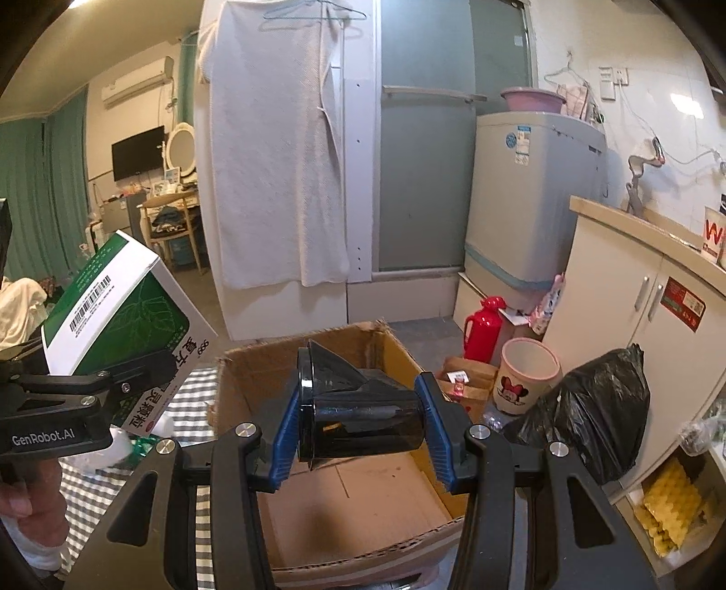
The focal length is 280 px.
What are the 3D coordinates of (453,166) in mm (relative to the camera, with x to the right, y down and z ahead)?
(413, -627, 1118)

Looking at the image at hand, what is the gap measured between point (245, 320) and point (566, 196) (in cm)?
144.8

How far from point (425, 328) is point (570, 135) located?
1133 mm

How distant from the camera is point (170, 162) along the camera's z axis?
192.6 cm

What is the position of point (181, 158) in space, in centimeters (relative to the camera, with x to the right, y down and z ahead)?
(-168.4, -136.4, 194.0)

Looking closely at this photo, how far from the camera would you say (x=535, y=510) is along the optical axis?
50mm

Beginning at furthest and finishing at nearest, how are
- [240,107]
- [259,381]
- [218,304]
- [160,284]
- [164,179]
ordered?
[164,179] → [218,304] → [240,107] → [259,381] → [160,284]

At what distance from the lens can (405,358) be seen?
32.5 cm

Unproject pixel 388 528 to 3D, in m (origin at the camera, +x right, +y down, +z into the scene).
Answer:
(0.030, 0.264, 0.253)

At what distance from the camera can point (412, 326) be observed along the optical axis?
1443 mm

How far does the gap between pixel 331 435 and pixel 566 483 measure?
0.077 m

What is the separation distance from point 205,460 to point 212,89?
1165 mm

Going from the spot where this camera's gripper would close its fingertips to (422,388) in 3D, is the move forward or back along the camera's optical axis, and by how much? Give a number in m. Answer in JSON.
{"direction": "back", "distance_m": 0.027}

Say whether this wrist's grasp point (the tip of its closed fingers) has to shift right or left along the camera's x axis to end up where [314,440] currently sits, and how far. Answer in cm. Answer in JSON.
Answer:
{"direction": "left", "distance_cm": 1.8}

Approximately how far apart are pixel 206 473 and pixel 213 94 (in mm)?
1160

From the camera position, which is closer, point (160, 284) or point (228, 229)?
point (160, 284)

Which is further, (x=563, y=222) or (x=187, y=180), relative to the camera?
(x=187, y=180)

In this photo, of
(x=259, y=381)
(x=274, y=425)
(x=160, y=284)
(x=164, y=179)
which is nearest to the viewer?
(x=274, y=425)

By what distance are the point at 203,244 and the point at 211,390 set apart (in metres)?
2.185

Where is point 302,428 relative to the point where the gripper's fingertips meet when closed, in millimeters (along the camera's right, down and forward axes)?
(-22, 7, -39)

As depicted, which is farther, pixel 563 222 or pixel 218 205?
pixel 218 205

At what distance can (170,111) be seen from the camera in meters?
1.725

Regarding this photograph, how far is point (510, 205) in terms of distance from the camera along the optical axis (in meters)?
0.889

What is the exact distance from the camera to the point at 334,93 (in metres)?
0.827

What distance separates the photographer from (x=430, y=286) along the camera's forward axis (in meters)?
1.403

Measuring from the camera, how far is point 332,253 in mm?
1152

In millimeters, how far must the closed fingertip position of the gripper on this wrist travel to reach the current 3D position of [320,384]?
34
